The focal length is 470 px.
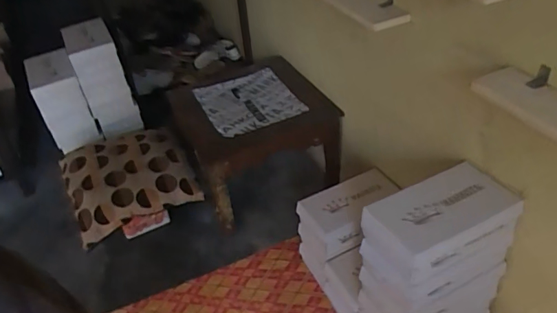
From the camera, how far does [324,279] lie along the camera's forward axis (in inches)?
55.59

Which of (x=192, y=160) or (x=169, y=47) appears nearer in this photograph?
(x=192, y=160)

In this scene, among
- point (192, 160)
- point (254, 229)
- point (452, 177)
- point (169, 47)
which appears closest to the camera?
point (452, 177)

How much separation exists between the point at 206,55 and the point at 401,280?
1617 mm

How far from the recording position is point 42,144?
174.1 cm

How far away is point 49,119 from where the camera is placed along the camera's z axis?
166.9 centimetres

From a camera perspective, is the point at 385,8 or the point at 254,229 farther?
the point at 254,229

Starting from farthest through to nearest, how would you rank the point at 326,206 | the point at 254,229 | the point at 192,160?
the point at 254,229 → the point at 192,160 → the point at 326,206

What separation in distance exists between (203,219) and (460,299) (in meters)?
0.92

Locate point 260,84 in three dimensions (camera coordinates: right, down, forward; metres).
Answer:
(-0.066, -0.259, 1.698)

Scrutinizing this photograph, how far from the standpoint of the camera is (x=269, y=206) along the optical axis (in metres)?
1.77

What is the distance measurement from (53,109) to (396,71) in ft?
3.87

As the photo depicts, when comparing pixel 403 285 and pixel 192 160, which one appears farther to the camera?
pixel 192 160

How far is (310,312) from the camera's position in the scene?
4.670 feet

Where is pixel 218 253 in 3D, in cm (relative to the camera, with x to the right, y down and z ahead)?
(-20.9, 33.8, 163.7)

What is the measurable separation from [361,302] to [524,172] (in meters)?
0.50

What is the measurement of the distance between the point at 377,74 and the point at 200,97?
2.117ft

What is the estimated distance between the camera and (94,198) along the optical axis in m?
1.48

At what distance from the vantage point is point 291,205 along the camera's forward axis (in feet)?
5.78

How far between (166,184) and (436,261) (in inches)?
34.64

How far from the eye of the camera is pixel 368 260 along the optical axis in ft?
3.46

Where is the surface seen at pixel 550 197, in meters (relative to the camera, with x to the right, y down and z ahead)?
(0.541, 0.081, 0.938)

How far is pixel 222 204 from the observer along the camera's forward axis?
5.077 feet
